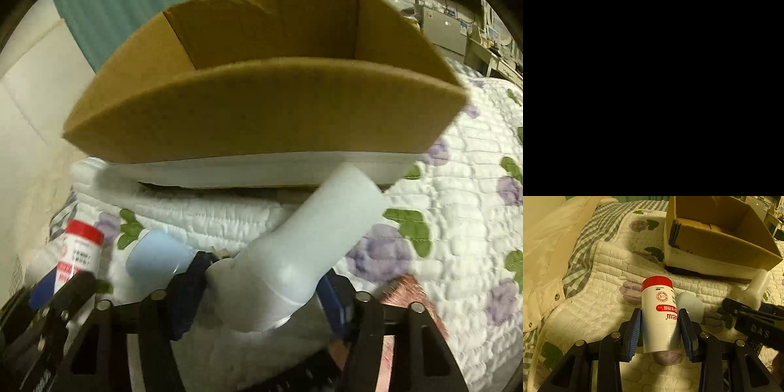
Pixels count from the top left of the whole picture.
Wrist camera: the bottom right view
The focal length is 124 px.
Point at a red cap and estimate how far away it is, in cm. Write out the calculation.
Position in the image: (657, 281)
Endpoints: (642, 283), (671, 281)
Apparent size = sqrt((671 - 642)^2 + (283 - 281)^2) = 29 px
Actual size ≈ 3.0 cm
Distance = focal length * actual size / apparent size = 124 * 3.0 / 29 = 12.8 cm
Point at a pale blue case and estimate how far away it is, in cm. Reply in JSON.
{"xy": [690, 305], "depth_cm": 17.0}
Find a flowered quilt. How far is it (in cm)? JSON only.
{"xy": [600, 303], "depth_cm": 15.1}
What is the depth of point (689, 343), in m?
0.073
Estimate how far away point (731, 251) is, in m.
0.142
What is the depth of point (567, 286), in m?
0.145
